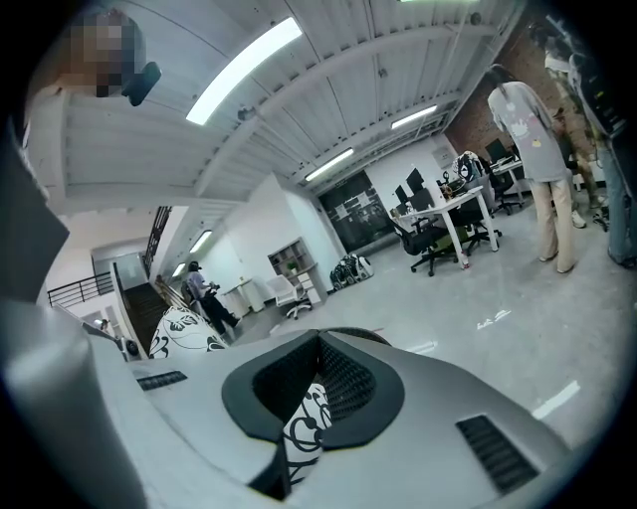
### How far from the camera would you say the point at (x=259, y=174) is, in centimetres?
279.4 cm

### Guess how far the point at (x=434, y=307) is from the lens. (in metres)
1.117 m

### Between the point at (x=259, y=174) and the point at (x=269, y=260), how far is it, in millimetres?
1862 mm

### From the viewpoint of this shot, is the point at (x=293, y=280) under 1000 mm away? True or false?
False

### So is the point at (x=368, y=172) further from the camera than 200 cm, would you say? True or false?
True

